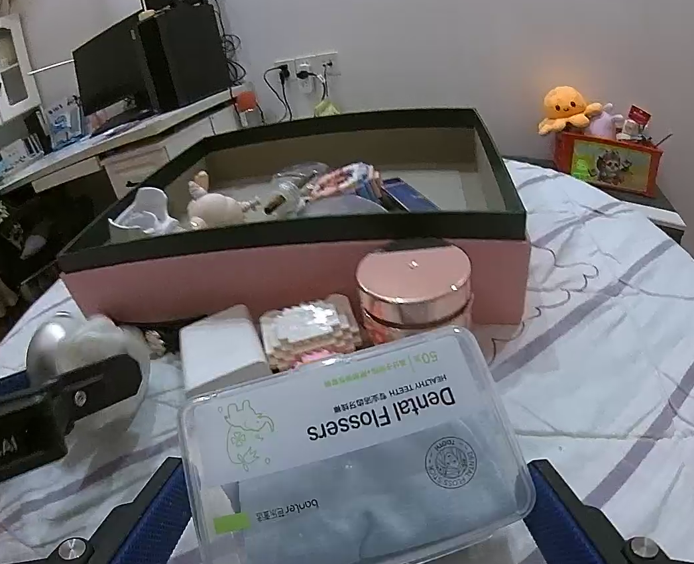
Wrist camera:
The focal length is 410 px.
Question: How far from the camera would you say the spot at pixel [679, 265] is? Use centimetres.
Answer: approximately 21.0 cm

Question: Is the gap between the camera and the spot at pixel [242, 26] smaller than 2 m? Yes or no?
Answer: yes

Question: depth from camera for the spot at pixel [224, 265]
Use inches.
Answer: approximately 8.0 in

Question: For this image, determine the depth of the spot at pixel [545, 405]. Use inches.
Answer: approximately 5.8 in

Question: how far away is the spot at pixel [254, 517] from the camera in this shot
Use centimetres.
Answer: approximately 8.5 cm

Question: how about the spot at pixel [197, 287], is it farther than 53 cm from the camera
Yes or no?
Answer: no

